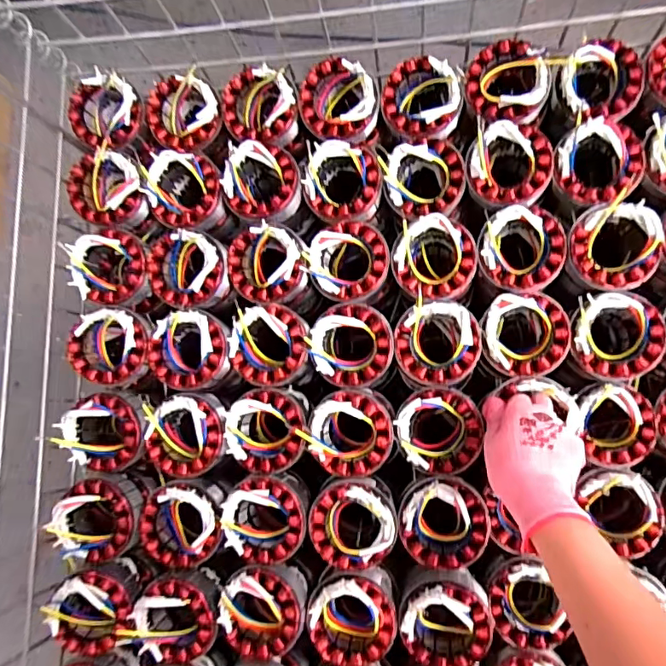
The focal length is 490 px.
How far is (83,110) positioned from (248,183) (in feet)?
0.659

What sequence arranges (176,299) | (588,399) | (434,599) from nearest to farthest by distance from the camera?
(434,599), (588,399), (176,299)

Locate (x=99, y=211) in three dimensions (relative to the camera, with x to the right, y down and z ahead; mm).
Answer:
(-257, -133, 561)

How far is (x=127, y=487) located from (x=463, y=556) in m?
0.350

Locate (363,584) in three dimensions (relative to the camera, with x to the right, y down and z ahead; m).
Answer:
(0.030, 0.242, 0.470)

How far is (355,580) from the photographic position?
1.545 feet

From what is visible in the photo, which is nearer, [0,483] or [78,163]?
[0,483]

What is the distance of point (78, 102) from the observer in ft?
1.910

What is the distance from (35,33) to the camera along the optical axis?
20.83 inches

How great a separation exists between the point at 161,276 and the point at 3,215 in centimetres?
14.9

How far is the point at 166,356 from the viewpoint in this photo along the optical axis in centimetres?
54.3

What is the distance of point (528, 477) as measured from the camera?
39.1 centimetres

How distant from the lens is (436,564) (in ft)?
1.546

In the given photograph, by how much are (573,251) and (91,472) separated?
55.2 cm

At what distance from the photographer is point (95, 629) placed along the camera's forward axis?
0.508 metres

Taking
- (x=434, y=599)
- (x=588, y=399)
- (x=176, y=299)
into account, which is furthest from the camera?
(x=176, y=299)

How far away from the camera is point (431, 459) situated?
48.8 centimetres

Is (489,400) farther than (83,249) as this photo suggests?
No

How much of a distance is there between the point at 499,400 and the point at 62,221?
495 millimetres

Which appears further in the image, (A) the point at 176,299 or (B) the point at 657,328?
(A) the point at 176,299

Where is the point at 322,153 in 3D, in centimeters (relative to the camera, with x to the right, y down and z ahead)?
(-1.0, -19.2, 53.3)

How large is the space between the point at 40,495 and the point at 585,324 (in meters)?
0.565

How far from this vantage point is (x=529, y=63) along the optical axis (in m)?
0.513
